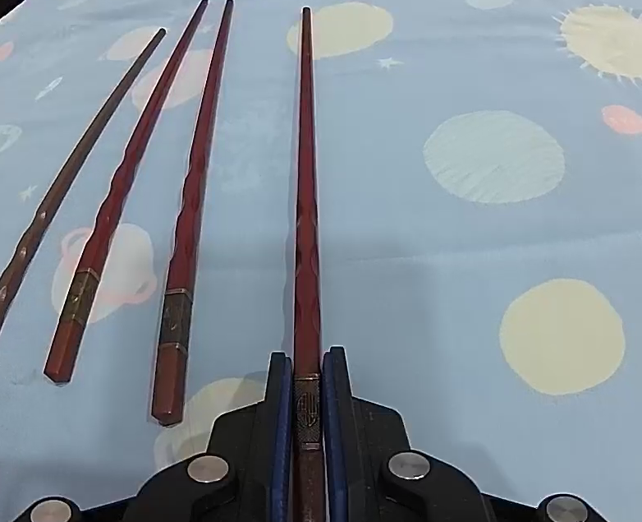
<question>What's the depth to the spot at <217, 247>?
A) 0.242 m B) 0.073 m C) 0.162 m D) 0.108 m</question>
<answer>C</answer>
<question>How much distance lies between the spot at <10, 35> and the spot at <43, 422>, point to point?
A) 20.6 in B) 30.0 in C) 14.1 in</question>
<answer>C</answer>
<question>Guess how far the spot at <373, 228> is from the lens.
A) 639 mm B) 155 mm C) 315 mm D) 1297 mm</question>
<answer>B</answer>
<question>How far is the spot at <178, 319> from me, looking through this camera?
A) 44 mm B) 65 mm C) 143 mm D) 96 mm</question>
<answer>C</answer>
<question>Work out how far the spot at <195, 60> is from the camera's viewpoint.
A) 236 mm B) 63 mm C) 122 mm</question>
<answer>A</answer>
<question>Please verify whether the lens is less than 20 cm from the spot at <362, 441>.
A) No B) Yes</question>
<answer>B</answer>
